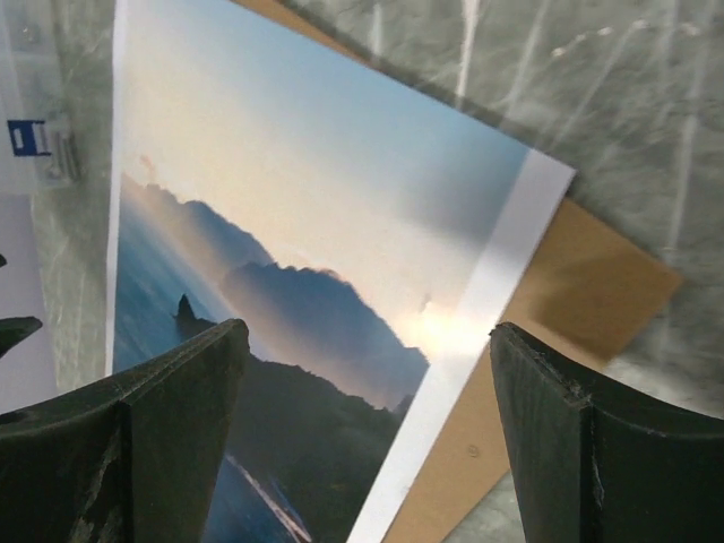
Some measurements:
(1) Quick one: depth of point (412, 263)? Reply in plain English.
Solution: Looks like 19.2cm.
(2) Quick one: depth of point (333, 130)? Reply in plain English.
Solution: Looks like 20.7cm.
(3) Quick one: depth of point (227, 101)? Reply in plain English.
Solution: Looks like 25.3cm.
